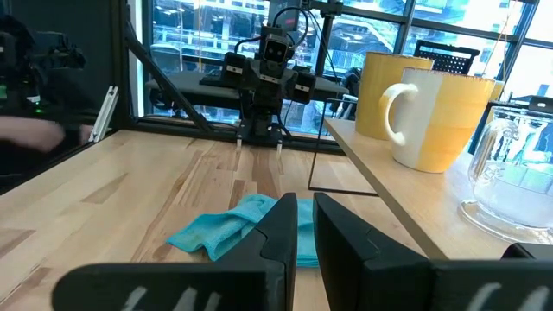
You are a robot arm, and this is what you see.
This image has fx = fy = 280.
### From the camera, how far is the handle at <400, 89>?
0.274 m

### how far between the cream mug at <441, 104> and the handle at <400, 89>
0.040 m

### Please work out how wide the cream mug at <441, 104> is.
0.098 m

### What depth does the camera see the cream mug at <441, 104> at?
0.267 m

